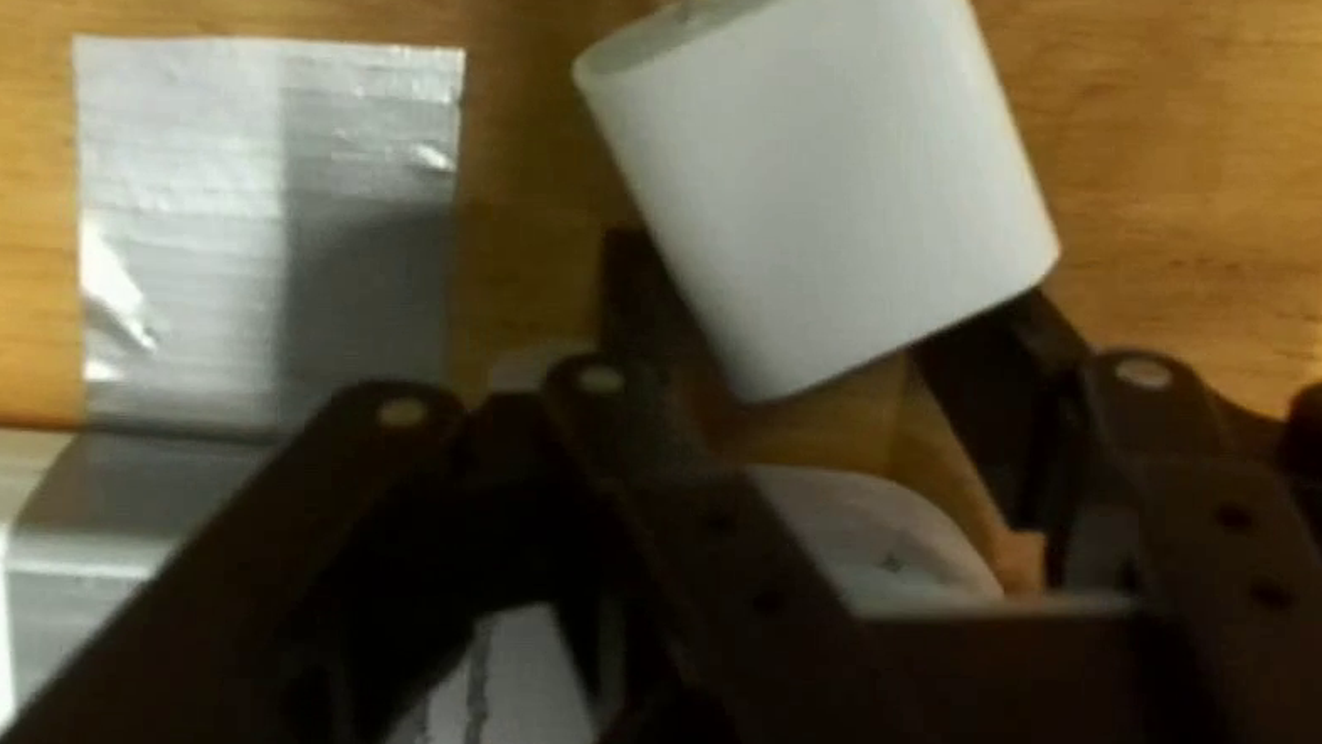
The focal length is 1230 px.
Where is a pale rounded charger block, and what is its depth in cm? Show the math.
Location: (798, 106)
Edges: (653, 235), (996, 79)
Size in pixels = √((996 − 653)² + (235 − 79)²) = 377 px
Actual size ≈ 4.1 cm
Depth = focal length × actual size ÷ size in pixels = 1230 × 4.1 ÷ 377 = 13.4 cm
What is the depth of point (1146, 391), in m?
0.120
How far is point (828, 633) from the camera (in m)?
0.081
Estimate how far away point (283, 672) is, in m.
0.089
